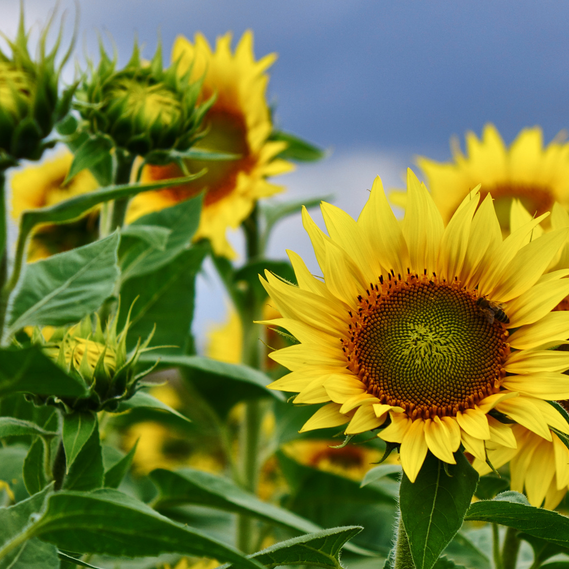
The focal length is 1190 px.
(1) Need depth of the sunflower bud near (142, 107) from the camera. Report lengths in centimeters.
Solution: I'd estimate 77.6 centimeters.
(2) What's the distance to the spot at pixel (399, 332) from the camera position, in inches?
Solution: 25.7 inches, roughly.
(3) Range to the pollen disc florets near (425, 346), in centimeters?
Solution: That's 64.3 centimeters.
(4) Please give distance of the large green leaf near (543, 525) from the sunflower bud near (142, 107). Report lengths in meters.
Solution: Close to 0.369 meters.
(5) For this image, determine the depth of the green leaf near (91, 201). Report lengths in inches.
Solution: The depth is 21.1 inches.
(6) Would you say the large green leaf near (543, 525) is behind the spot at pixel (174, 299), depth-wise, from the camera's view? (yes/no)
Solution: no
